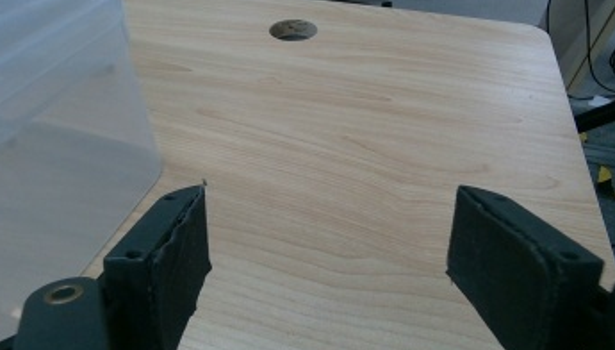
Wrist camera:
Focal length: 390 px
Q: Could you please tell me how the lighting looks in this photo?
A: Fairly soft and even, with a slight sheen.
Q: camera to pixel x=61, y=141 distance pls
A: 16.8cm
Q: How far away does pixel x=138, y=18 sit from the point where this was shot?
A: 42.4cm
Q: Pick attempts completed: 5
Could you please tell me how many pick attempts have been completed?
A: 5 pick attempts have been completed.
Q: Checking: how far is pixel x=352, y=118 from the box located at x=15, y=140?
A: 21.0cm
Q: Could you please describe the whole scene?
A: The view looks down at a light wood-grain tabletop, with two dark gripper fingers reaching in from the lower left and lower right. A translucent plastic container stands on the left, and the tabletop has a hole near its far side. Some dark cables and part of the floor are visible beyond the table at the upper right.
Q: Depth estimate for the box located at x=15, y=140, please.
A: 14.5cm
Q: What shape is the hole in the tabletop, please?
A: Round, appearing oval from this angle.
